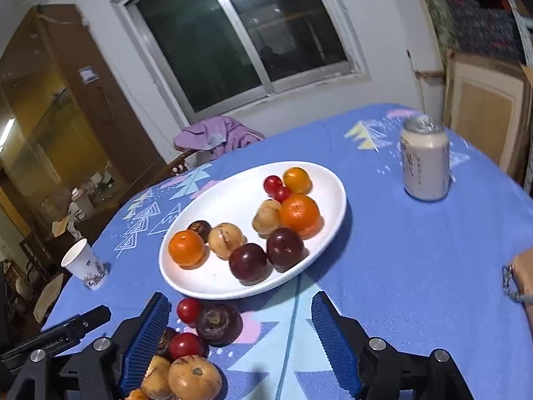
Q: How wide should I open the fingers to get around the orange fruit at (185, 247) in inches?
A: Probably around 1.8 in.
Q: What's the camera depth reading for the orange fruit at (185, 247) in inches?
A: That's 11.7 in.
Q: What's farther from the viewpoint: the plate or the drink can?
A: The plate sits farther back.
